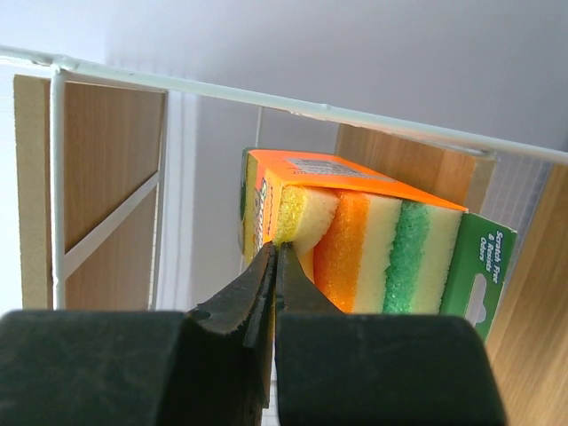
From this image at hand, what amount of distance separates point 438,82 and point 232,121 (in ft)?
0.66

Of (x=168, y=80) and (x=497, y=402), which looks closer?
(x=497, y=402)

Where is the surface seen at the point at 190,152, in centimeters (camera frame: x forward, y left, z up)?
(32.2, 9.3, 5.5)

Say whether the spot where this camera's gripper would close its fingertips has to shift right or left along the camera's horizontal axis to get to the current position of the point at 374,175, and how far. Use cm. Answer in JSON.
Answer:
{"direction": "right", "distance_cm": 4.8}

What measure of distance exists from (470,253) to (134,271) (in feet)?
0.73

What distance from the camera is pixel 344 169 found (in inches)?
7.29

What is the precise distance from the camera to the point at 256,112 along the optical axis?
1.041ft

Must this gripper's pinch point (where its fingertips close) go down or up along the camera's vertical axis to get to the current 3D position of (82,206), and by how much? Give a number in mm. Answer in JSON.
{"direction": "up", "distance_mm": 20}

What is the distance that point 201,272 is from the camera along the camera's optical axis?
1.181 feet

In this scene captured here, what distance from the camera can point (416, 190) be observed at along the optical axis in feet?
0.49

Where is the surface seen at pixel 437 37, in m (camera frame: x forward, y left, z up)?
(0.321, -0.136, 0.161)

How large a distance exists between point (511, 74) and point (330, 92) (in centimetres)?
18.4

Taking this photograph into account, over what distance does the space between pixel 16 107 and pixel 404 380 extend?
0.428ft

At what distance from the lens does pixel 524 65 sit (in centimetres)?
34.0

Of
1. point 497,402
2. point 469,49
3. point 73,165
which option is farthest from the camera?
point 469,49

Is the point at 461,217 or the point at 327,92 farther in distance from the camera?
the point at 327,92

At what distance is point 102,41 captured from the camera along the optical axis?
288mm

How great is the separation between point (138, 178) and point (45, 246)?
4.56 inches

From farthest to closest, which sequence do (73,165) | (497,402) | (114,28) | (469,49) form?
(469,49) > (114,28) > (73,165) > (497,402)

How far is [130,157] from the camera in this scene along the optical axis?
20.1 cm

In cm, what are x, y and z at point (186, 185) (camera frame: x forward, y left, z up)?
(33.1, 9.9, 2.5)

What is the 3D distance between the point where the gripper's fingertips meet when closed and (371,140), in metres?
0.13

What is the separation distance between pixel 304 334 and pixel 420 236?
0.369 ft

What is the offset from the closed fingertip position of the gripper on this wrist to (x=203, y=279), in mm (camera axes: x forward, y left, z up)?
(213, 86, -52)

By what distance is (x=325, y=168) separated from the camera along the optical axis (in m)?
0.18

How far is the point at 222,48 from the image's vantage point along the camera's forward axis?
0.989ft

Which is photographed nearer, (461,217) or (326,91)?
(461,217)
